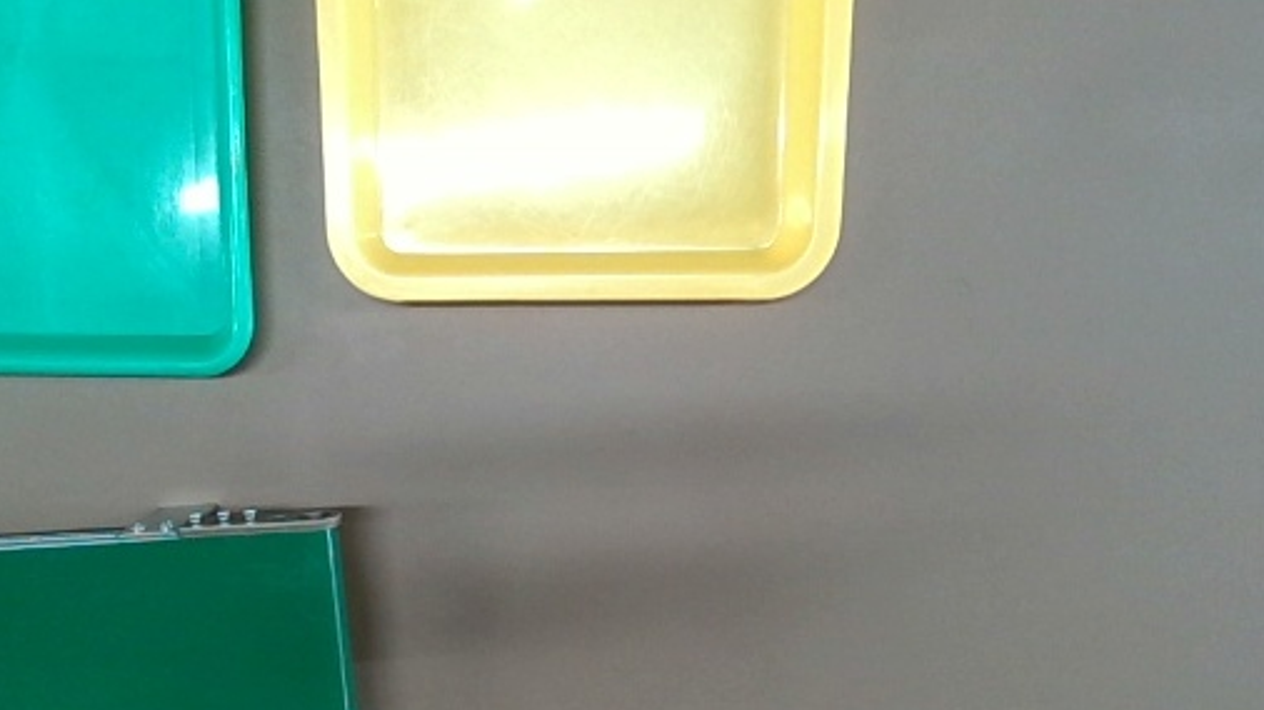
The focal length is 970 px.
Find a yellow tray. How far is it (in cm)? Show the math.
Position in the image: (585, 76)
Endpoints: (323, 90), (845, 90)
Apparent size = 845 - 323 = 522 px
True size ≈ 26.3 cm
Depth = focal length * true size / apparent size = 970 * 26.3 / 522 = 48.9 cm
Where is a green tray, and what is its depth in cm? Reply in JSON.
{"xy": [1, 53], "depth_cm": 51.7}
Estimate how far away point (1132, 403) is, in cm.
53.5
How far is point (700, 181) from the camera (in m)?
0.517
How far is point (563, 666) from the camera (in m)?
0.578
